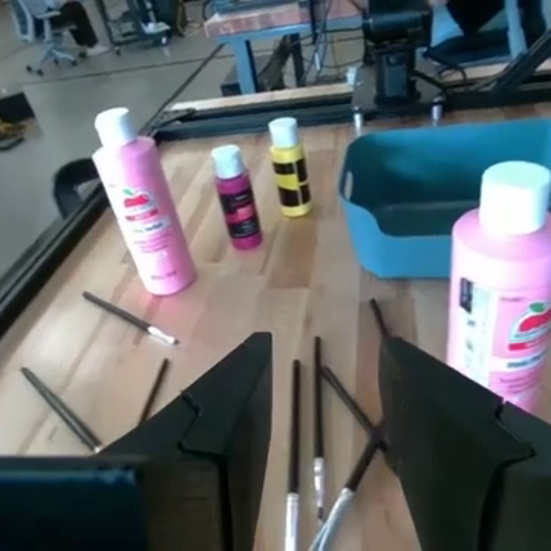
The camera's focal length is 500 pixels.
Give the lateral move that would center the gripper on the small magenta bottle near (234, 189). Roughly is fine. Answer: left by 56 mm
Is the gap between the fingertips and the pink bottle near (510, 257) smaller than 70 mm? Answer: nope
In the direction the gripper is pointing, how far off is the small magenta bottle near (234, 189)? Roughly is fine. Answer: ~362 mm
